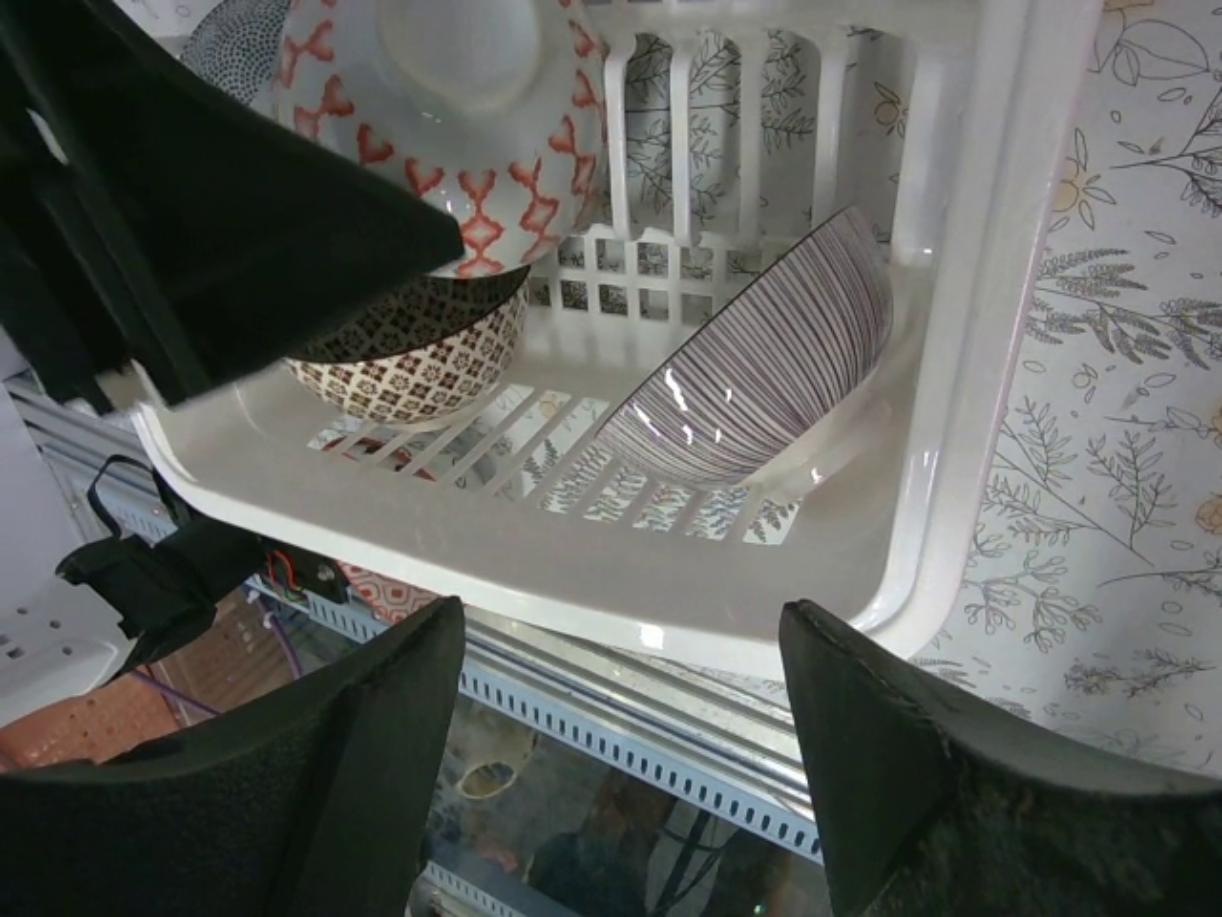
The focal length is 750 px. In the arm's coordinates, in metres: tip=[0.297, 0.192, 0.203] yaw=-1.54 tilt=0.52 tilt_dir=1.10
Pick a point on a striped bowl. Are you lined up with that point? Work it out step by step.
Striped bowl: pixel (745, 392)
Spot straight below the gripper: (747, 379)
Error right in the picture ≈ 0.000 m
Error up in the picture ≈ -0.004 m
Picture right, in the arm's axes = (cos(yaw), sin(yaw)) = (cos(-1.54), sin(-1.54)) = (0.031, -1.000)
Picture up, in the arm's axes = (-sin(yaw), cos(yaw)) = (1.000, 0.031)
Move = error right × picture right + error up × picture up = 0.000 × (0.031, -1.000) + (-0.004) × (1.000, 0.031) = (-0.004, 0.000) m
New position = tip + move = (0.297, 0.192) + (-0.004, 0.000) = (0.293, 0.192) m
Distance to move = √((-0.004)² + 0.000²) = 0.004 m
Lined up (within 0.02 m)? 0.004 < 0.02, so yes
